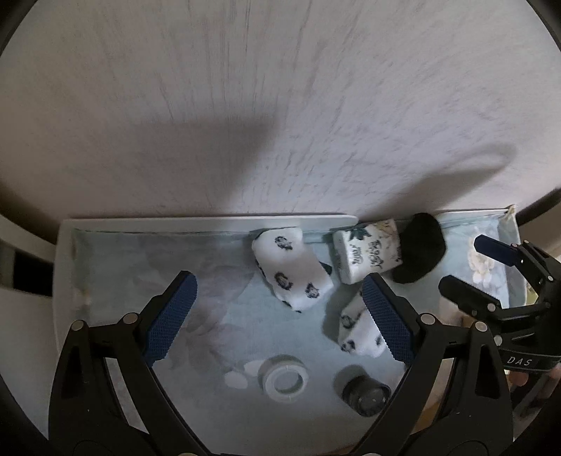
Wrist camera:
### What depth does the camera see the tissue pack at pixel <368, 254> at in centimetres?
roughly 17.3 cm

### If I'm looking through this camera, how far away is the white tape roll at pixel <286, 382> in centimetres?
roughly 13.3 cm

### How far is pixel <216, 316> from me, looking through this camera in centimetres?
roughly 14.1 cm

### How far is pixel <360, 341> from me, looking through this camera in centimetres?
roughly 14.8 cm

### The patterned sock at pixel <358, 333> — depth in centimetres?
roughly 15.0 cm

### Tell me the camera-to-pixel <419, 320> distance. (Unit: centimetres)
roughly 6.6 cm

